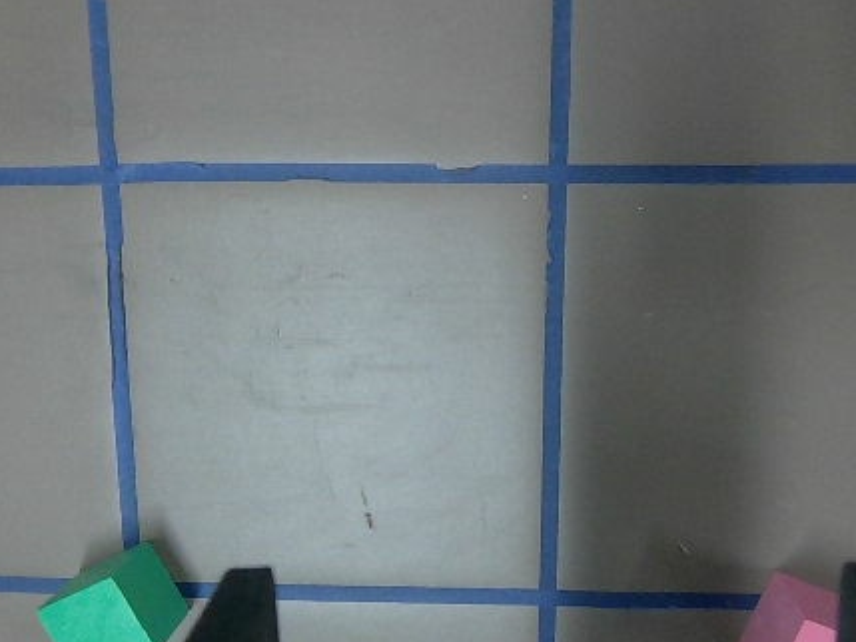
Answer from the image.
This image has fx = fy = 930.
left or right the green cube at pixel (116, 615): left
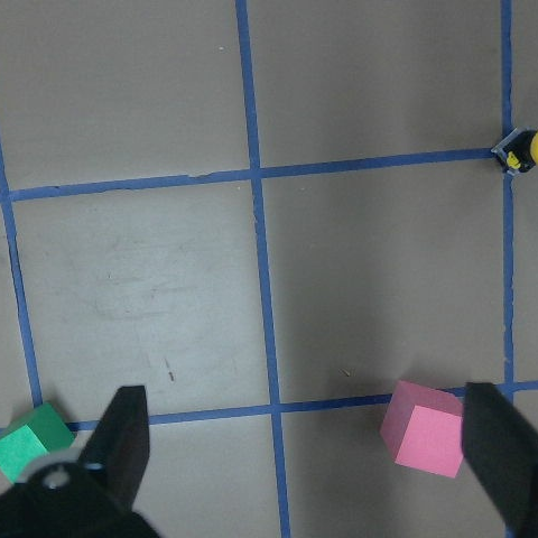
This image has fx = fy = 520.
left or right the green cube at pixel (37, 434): left
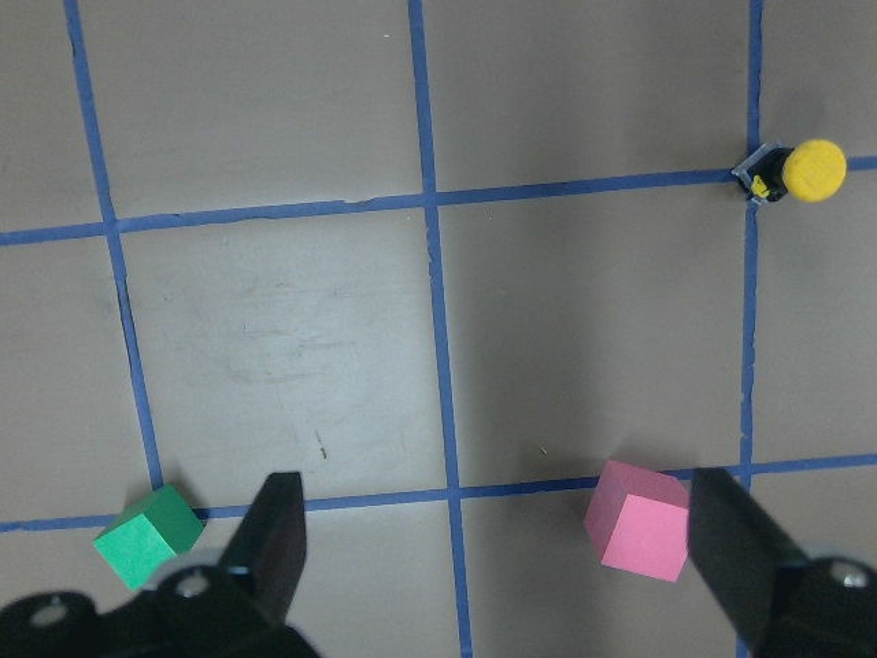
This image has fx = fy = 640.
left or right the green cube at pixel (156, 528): left
